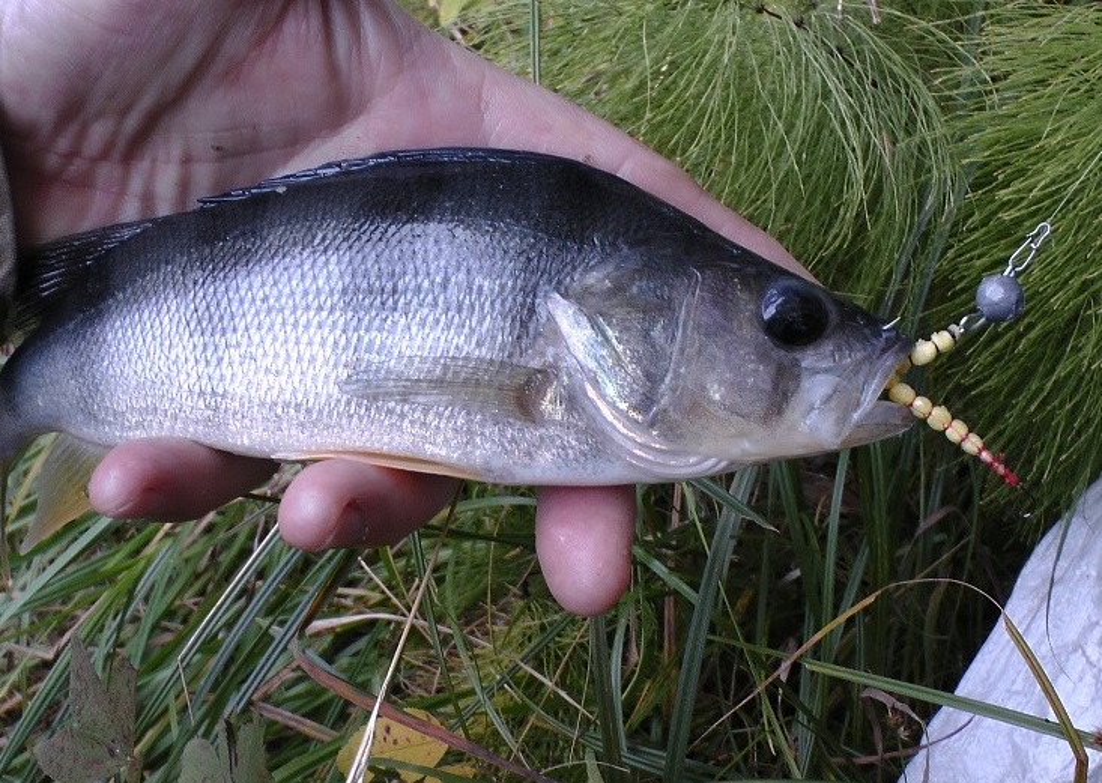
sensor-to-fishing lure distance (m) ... 0.244
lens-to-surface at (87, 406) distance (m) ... 0.280
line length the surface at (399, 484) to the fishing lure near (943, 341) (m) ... 0.104
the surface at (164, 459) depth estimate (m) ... 0.265
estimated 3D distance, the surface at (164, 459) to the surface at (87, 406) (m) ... 0.026
